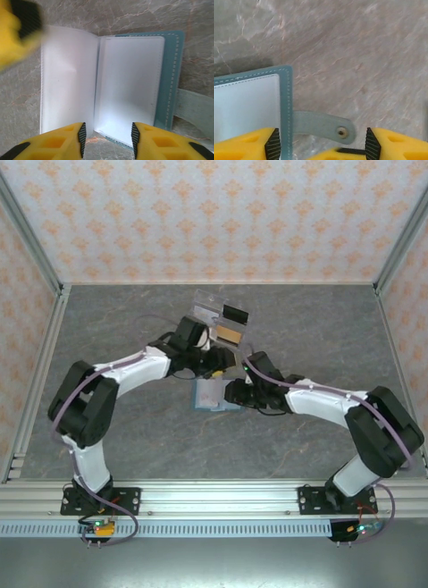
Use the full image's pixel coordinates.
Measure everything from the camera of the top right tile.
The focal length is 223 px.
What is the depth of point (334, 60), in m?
0.23
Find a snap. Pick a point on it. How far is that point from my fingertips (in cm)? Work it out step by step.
Where the fingertips would meet: at (322, 137), depth ≈ 9.4 cm
Snap: at (323, 125), depth ≈ 18.6 cm
Forward = object depth − fingertip depth = 18.6 − 9.4 = 9.2 cm
Right of the fingertips ≈ 0.2 cm
Down from the fingertips ≈ 2.4 cm
Distance = √(forward² + right² + down²) = √(9.2² + 0.2² + 2.4²) = 9.5 cm
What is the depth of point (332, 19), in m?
0.21
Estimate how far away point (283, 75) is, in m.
0.17
